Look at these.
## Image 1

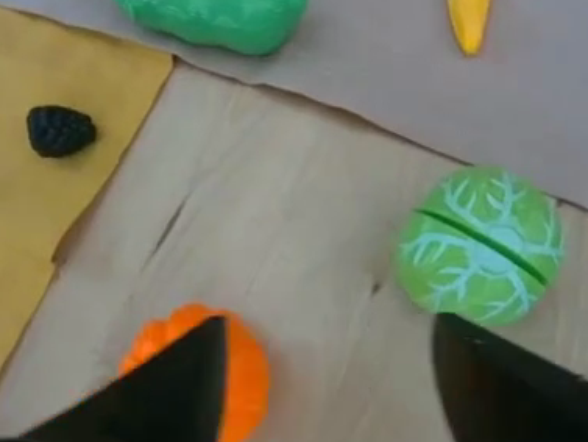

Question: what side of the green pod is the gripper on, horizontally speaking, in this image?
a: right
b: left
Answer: a

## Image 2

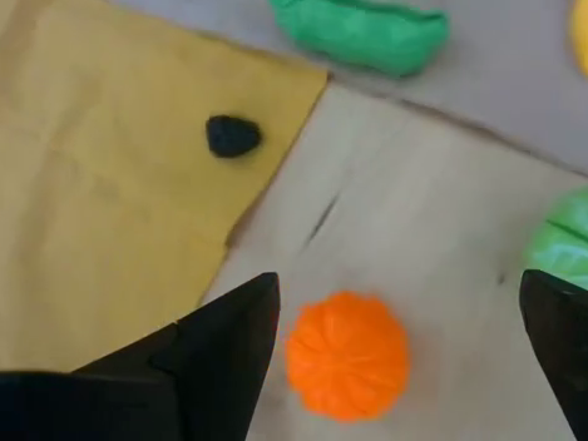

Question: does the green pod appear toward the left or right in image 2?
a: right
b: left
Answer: a

